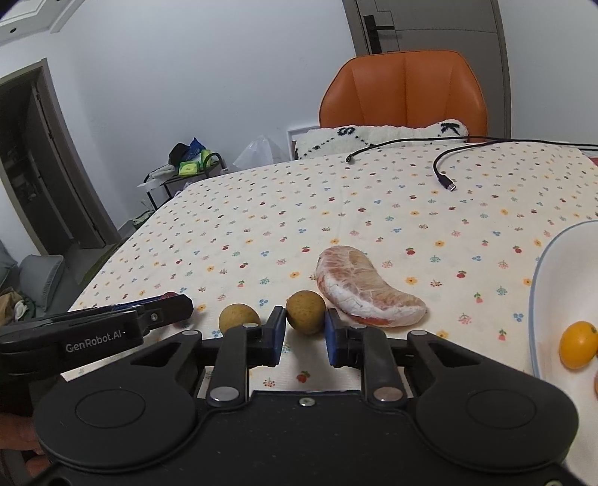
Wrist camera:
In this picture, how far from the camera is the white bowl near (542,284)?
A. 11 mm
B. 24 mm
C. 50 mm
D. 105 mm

D.

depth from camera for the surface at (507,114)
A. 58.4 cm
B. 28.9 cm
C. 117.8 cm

C.

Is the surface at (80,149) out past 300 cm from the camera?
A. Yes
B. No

B.

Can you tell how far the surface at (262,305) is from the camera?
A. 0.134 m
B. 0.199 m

B.

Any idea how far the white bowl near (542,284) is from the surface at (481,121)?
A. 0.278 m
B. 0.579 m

B.

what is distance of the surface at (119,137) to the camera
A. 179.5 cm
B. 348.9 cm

A.

